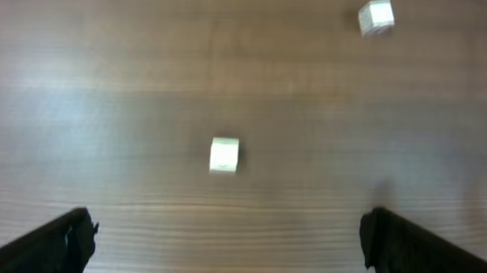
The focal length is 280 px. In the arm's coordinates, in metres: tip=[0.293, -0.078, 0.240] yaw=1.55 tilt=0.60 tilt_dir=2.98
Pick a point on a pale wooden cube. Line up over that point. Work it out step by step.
Pale wooden cube: at (375, 13)
Spot straight below the gripper: (212, 178)
Error right in the image ≈ 0.211 m
Error up in the image ≈ 0.214 m
Image right, in the arm's axes = (cos(yaw), sin(yaw)) = (cos(1.55), sin(1.55)) = (0.021, 1.000)
Image up, in the arm's axes = (-sin(yaw), cos(yaw)) = (-1.000, 0.021)
Move = error right * image right + error up * image up = 0.211 * (0.021, 1.000) + 0.214 * (-1.000, 0.021) = (-0.210, 0.215) m
New position = tip + move = (0.293, -0.078) + (-0.210, 0.215) = (0.083, 0.137) m
Length of the move = sqrt((-0.210)^2 + 0.215^2) = 0.301 m
Lined up before moving (within 0.02 m)? 0.301 >= 0.02, so no
